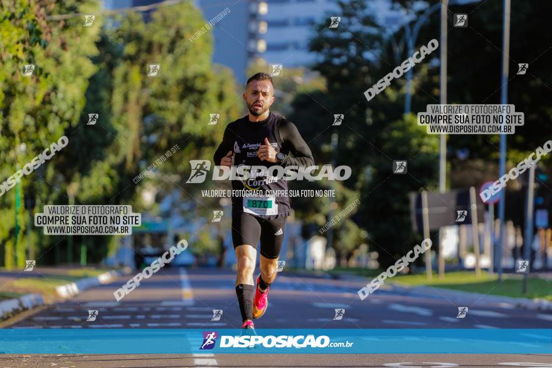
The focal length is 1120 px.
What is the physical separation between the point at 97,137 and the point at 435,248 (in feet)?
44.5

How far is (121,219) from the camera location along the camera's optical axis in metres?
38.0

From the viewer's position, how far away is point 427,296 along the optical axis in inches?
1147

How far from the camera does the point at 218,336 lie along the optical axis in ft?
39.9

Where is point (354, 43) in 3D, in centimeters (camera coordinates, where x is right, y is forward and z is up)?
(388, 5550, 698)

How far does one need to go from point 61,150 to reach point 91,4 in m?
12.1

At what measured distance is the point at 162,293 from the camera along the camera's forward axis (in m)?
25.4

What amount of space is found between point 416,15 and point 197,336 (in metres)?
36.5

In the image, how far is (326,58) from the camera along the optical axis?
55.9m

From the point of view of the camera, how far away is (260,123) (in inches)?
387

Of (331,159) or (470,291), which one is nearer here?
(470,291)

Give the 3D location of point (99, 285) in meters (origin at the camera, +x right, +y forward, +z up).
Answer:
(-5.35, 33.84, -3.08)

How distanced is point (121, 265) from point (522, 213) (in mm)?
25889

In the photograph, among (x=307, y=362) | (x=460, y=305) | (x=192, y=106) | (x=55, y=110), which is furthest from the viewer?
(x=192, y=106)

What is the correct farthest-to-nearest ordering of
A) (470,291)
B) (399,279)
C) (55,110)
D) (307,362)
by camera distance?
(399,279)
(470,291)
(55,110)
(307,362)

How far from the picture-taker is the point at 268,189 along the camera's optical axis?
9852mm

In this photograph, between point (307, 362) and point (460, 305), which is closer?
point (307, 362)

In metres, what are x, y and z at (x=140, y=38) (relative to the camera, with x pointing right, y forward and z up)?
(-6.12, 50.59, 6.59)

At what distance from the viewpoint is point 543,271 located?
4703 cm

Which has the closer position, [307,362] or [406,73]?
[307,362]

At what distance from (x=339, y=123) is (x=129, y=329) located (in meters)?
10.0

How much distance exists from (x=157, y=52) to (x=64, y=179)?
12019 mm

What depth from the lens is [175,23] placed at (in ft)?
168
